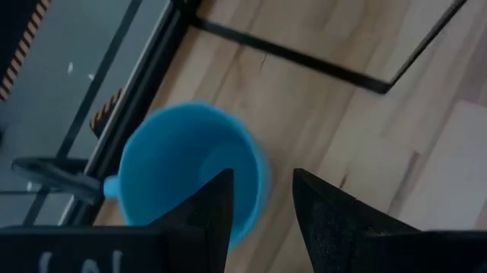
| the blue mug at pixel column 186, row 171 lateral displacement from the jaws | Left 5 cm |
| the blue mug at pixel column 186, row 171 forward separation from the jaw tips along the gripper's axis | 7 cm |
